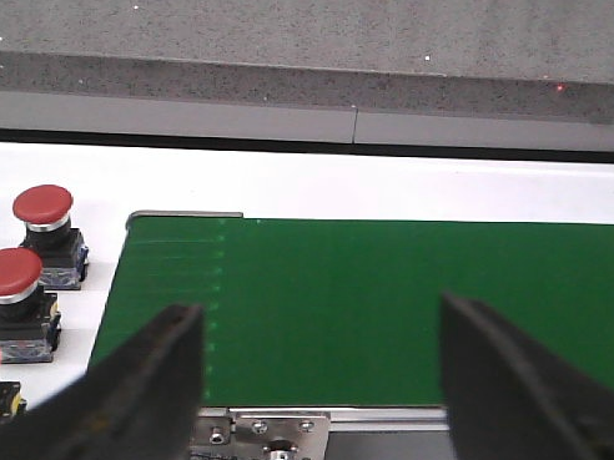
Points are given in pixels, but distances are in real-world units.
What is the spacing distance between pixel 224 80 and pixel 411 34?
20.5 centimetres

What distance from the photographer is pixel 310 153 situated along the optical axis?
61.9cm

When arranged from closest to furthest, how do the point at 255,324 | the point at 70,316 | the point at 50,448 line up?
the point at 50,448, the point at 255,324, the point at 70,316

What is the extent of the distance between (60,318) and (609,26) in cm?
63.4

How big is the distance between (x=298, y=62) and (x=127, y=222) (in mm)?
228

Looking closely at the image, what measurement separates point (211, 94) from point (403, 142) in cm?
19.8

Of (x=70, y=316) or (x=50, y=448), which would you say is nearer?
(x=50, y=448)

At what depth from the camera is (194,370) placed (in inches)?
4.20

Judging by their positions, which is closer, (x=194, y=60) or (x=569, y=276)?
(x=569, y=276)

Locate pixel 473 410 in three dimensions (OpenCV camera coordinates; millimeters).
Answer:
(28, 30, 103)

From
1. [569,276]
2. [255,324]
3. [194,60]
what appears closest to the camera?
[255,324]

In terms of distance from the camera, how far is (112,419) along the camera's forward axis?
0.077 m

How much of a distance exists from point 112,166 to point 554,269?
0.398 m

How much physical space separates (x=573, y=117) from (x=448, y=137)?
0.397ft

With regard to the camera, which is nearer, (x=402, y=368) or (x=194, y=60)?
(x=402, y=368)

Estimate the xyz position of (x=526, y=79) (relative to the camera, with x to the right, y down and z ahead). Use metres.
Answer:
(0.204, -0.141, 0.562)

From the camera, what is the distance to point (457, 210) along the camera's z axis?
22.17 inches

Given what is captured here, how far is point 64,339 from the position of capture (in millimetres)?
432

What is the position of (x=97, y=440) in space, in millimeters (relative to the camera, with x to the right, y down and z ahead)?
(-24, 24, 73)

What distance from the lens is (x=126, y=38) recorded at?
0.569 metres

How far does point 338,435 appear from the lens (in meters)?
0.363

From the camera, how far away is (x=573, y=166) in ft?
2.059

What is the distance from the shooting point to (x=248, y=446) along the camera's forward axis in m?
0.334
